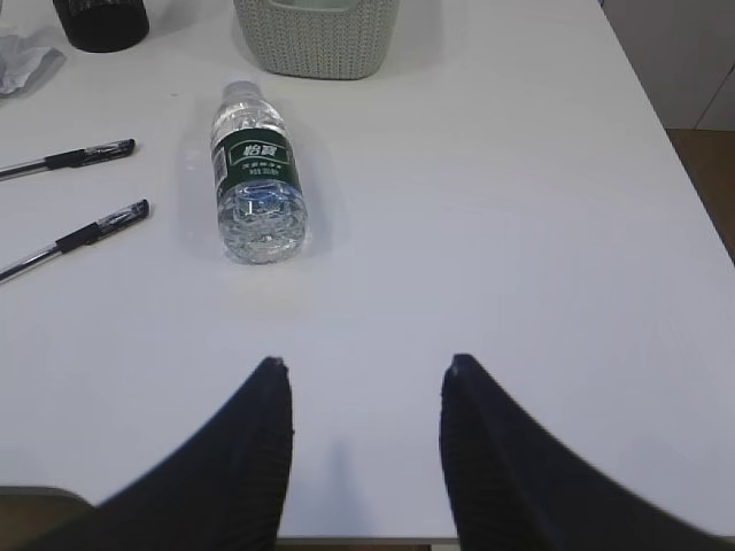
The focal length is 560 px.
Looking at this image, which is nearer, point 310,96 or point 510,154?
point 510,154

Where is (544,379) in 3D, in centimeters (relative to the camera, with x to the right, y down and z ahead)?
(11.0, 7.9, 35.6)

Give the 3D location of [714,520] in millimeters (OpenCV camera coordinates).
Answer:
(188, 145, 309)

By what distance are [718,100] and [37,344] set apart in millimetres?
1730

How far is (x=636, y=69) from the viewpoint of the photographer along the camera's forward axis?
4.829ft

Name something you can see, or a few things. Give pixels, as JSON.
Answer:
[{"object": "water bottle", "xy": [258, 173]}]

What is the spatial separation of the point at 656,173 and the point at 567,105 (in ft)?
0.342

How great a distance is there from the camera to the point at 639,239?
0.428 m

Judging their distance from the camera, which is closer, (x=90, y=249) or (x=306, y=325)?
(x=306, y=325)

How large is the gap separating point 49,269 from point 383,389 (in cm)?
24.5

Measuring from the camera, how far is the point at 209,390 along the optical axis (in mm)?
344

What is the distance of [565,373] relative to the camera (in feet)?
1.178

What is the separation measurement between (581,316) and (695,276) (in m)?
0.097

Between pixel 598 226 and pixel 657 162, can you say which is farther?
pixel 657 162

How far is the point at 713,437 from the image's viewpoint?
0.337 meters

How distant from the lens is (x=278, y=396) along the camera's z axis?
10.0 centimetres

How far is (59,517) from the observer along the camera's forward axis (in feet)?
1.001

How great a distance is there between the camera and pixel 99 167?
17.95 inches
